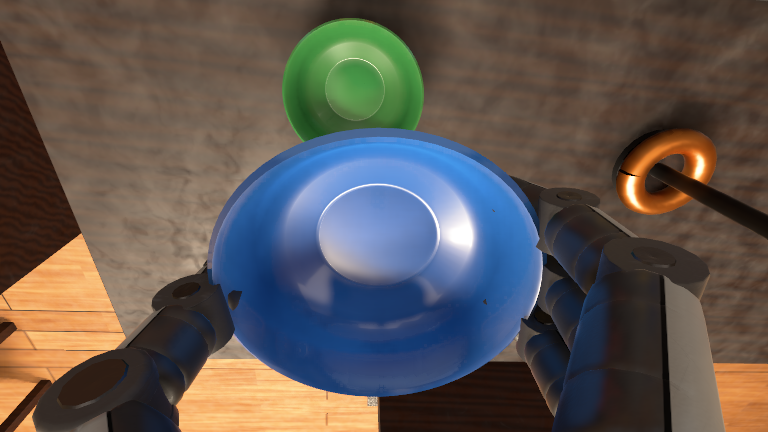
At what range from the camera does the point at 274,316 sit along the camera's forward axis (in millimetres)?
136

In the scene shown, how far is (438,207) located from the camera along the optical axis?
135 mm

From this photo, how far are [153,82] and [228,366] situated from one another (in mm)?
1734

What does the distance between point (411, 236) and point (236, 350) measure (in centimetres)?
61.0

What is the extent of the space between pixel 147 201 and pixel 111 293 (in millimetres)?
197

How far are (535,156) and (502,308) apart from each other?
39.4 centimetres

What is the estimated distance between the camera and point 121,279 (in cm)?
53.9

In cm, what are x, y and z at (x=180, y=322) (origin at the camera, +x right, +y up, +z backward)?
(-5.7, -3.0, -9.6)

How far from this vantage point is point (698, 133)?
1.396ft

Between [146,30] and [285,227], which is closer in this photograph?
[285,227]

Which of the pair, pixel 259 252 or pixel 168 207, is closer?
pixel 259 252

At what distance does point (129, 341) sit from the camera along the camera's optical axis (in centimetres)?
8.9

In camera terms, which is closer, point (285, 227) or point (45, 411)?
point (45, 411)

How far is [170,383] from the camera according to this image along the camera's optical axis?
8.6 cm

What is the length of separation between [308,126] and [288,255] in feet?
0.955

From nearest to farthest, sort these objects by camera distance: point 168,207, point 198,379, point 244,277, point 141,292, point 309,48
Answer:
point 244,277 → point 309,48 → point 168,207 → point 141,292 → point 198,379

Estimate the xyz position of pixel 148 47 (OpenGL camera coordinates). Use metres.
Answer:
(-0.261, 0.187, -0.383)

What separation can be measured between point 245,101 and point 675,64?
1.716 ft

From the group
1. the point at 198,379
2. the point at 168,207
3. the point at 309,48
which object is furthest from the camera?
the point at 198,379

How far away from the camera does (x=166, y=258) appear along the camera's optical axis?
1.717 feet

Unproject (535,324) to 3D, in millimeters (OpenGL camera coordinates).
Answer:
(52, -37, -118)

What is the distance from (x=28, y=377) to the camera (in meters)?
1.737

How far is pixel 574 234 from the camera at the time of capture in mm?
86
